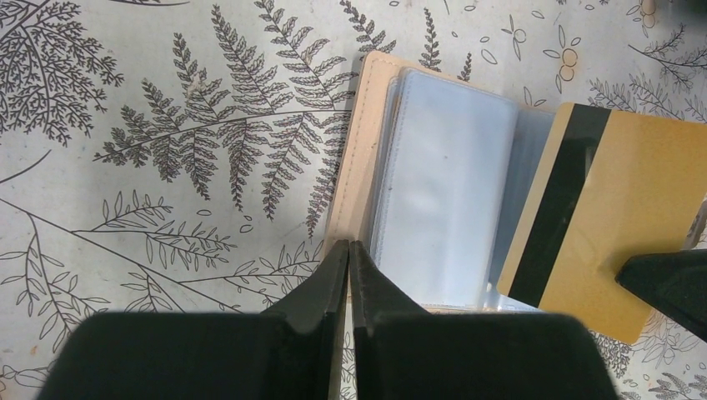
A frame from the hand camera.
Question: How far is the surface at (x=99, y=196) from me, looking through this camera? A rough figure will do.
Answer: Approximately 0.13 metres.

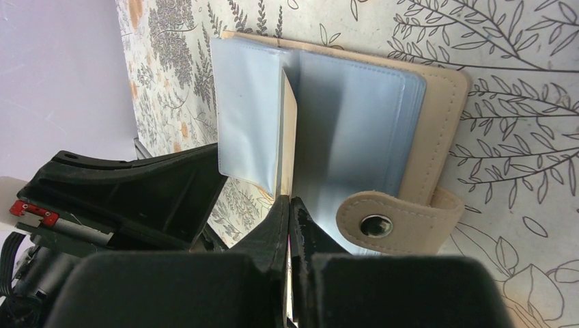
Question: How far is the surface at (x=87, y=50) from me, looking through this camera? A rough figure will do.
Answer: Approximately 0.52 metres.

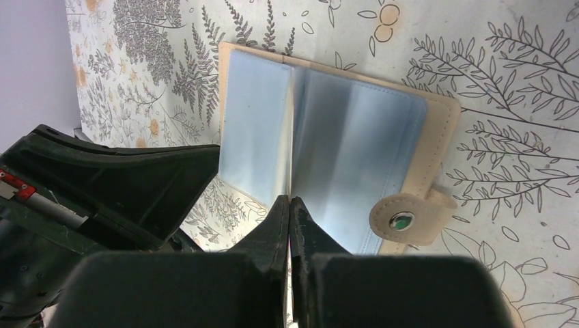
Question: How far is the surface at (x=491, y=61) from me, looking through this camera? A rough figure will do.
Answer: Approximately 0.11 metres.

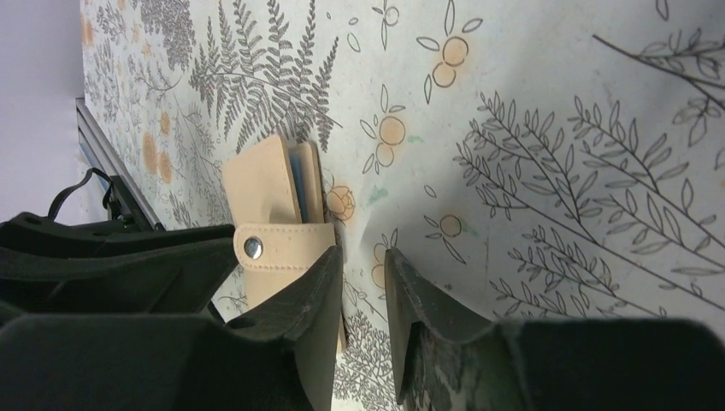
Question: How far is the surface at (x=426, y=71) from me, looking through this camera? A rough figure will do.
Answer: Approximately 0.13 metres.

